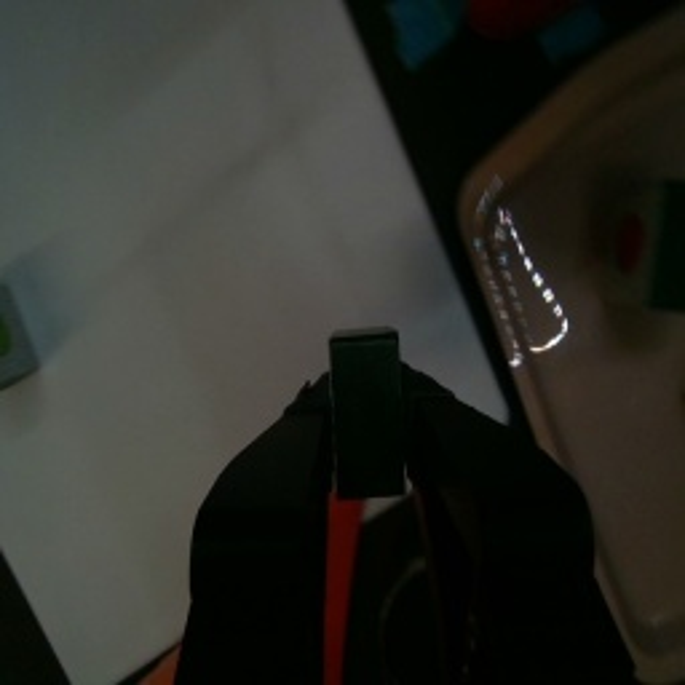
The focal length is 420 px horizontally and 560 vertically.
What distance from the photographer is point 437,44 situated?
18.4 cm

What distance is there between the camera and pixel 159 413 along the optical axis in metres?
0.215

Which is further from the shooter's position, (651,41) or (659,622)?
(659,622)

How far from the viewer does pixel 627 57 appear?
0.172m

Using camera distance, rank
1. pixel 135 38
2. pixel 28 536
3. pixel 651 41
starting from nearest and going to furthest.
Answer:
pixel 651 41
pixel 135 38
pixel 28 536

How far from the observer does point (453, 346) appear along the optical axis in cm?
19.9

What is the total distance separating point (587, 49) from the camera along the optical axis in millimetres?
181

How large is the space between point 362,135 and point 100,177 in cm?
12.9

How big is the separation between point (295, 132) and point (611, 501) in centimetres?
20.3

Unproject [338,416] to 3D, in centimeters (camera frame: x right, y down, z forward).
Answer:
(-0.2, 1.3, 10.3)

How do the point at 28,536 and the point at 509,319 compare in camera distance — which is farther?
the point at 28,536

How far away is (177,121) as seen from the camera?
19.7 cm

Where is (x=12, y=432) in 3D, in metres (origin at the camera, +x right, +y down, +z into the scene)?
(-0.179, 0.036, 0.223)

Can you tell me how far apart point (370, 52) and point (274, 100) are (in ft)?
0.153

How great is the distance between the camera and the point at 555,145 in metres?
0.180

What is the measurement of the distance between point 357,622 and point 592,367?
152 millimetres

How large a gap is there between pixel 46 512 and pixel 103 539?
0.033m

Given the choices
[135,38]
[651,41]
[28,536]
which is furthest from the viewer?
[28,536]

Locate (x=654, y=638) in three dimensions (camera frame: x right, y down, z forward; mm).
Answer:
(156, 112, 210)

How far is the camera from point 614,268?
7.18 inches

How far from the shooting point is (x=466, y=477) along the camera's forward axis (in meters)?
0.081

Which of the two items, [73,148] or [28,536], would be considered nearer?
[73,148]

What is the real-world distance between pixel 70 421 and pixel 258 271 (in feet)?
0.391
